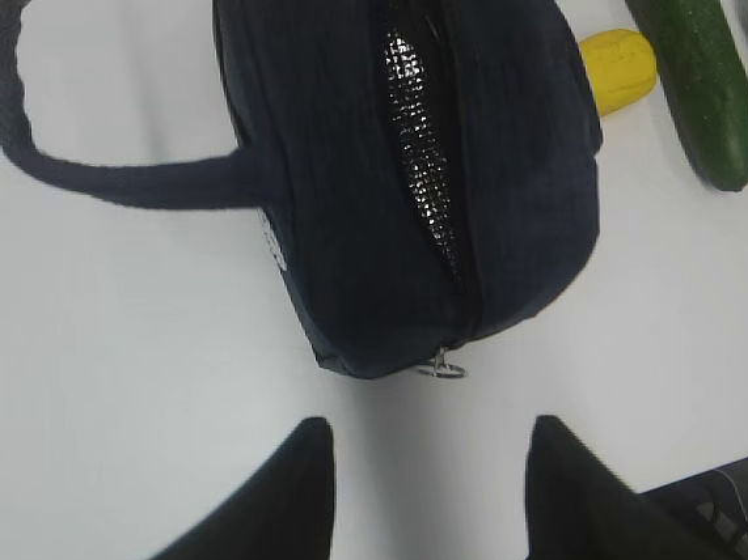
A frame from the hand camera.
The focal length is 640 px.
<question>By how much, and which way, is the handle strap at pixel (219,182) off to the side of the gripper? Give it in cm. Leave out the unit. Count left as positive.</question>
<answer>+7.0</answer>
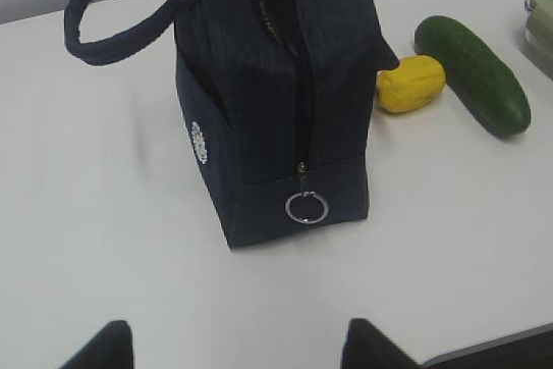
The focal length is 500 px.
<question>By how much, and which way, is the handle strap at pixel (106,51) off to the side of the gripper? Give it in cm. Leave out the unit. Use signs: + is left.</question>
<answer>+8.4</answer>
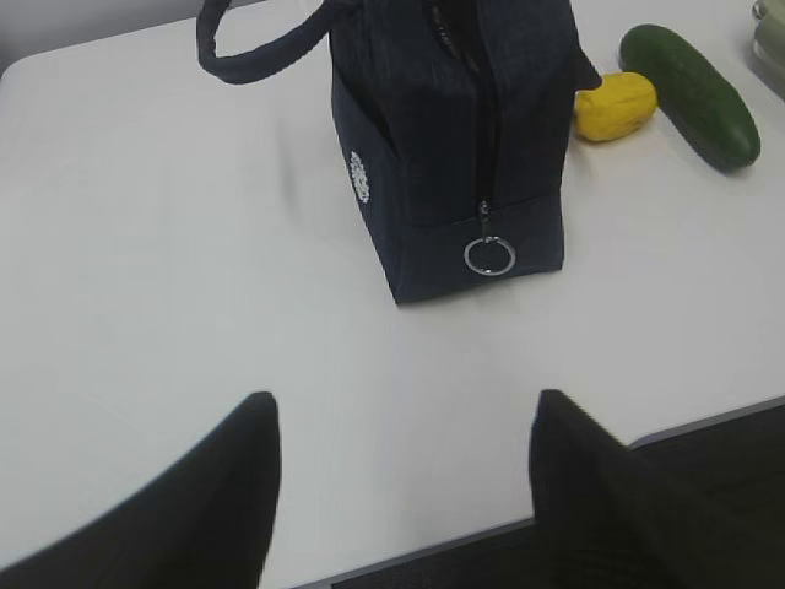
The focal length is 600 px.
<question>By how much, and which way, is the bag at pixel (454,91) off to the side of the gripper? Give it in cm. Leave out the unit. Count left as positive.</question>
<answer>-2.7</answer>
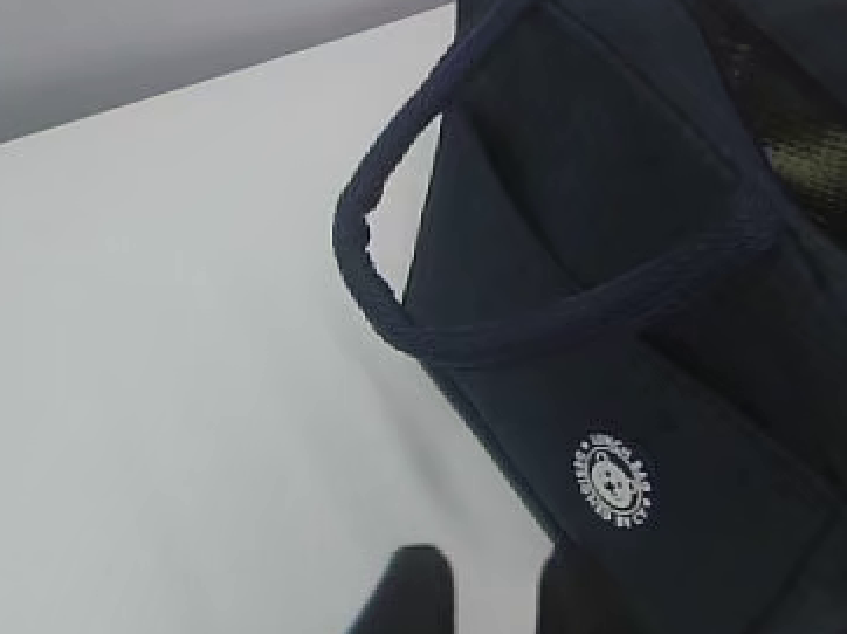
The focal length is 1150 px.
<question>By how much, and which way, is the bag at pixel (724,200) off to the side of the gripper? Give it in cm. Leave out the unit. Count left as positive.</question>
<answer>-6.0</answer>
